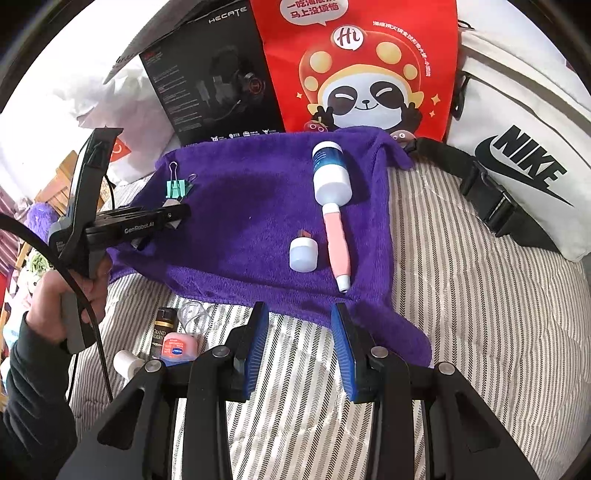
nearer the camera, the point at (210, 279) or the point at (353, 377) = the point at (353, 377)
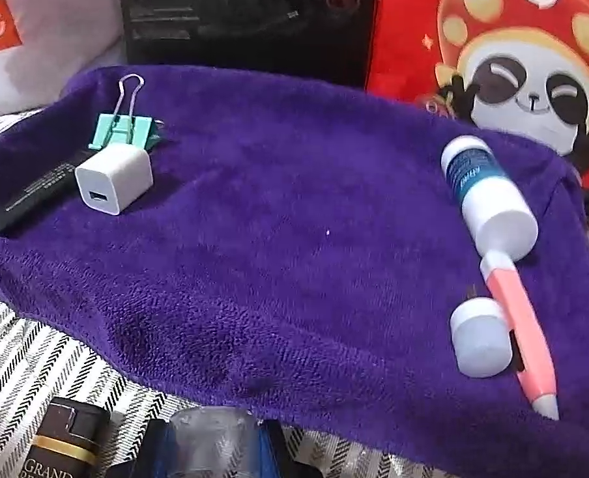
nearer the camera, the point at (182, 244) or the point at (414, 473) = the point at (414, 473)
